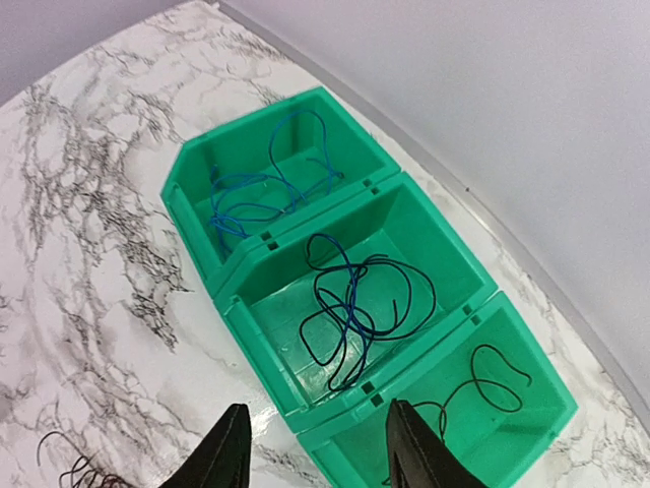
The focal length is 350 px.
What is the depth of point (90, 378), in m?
0.256
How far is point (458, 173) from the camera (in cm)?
38.2
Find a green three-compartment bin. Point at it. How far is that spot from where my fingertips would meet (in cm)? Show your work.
Where the fingertips would meet: at (320, 419), depth ≈ 9.4 cm
Green three-compartment bin: at (376, 210), depth ≈ 28.4 cm
Ahead = object depth − fingertip depth = 28.4 − 9.4 = 19.0 cm
Right of the fingertips ≈ 4.8 cm
Down from the fingertips ≈ -7.7 cm
Straight-line distance = √(ahead² + right² + down²) = √(19.0² + 4.8² + (-7.7)²) = 21.1 cm
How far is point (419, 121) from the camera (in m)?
0.383
